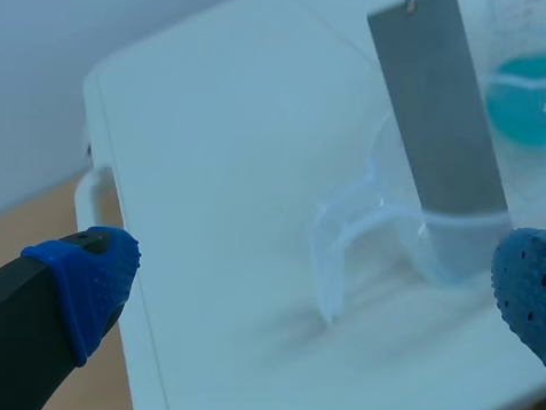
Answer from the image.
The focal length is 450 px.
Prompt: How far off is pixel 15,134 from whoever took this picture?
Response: 72.4cm

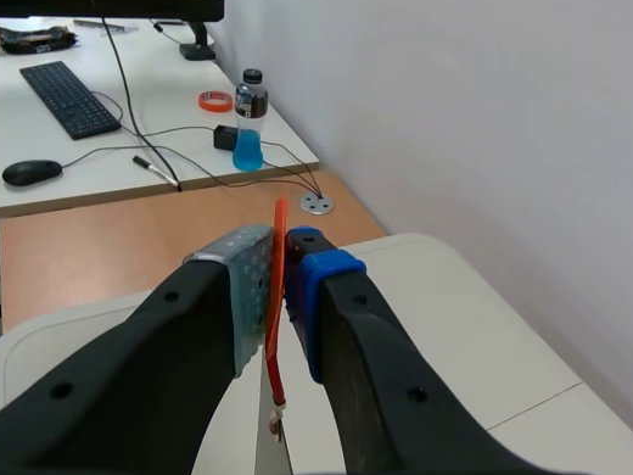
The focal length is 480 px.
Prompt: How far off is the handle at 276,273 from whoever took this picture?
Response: 12.5cm

